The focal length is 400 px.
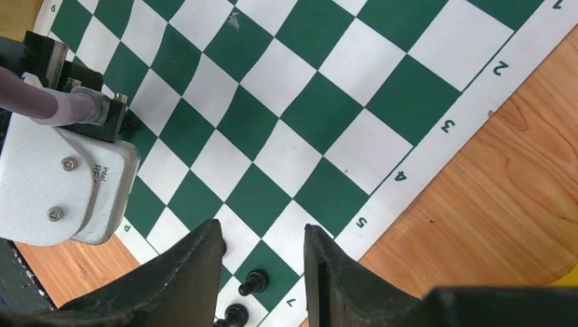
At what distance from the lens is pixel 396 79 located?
0.23 m

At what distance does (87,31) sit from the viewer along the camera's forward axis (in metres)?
0.32

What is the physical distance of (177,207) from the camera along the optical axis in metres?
0.30

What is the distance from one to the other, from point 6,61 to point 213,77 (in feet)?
0.40

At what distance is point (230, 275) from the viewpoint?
282 millimetres

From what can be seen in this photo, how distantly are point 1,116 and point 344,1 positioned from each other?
191 millimetres

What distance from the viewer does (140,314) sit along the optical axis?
0.06 meters

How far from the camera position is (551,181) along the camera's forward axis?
0.661 feet

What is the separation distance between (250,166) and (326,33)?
0.10 meters

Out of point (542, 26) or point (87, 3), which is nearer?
point (542, 26)

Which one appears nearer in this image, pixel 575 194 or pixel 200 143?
pixel 575 194

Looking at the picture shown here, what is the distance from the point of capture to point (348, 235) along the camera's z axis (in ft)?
0.80

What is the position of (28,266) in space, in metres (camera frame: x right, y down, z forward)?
(-0.259, 0.103, 0.382)

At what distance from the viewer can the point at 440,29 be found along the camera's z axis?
8.56 inches

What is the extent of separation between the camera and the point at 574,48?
0.638 feet

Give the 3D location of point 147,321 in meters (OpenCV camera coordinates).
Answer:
(-0.024, 0.026, 0.065)

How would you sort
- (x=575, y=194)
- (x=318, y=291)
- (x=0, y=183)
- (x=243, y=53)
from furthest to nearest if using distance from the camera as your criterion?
(x=243, y=53) > (x=575, y=194) > (x=0, y=183) > (x=318, y=291)

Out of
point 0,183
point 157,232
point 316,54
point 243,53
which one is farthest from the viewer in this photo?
point 157,232

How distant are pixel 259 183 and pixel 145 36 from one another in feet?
0.47

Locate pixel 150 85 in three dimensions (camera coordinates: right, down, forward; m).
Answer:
(-0.104, -0.059, 0.300)

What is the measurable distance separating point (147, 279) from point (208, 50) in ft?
0.72

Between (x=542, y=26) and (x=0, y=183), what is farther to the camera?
(x=542, y=26)

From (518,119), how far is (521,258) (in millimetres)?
72
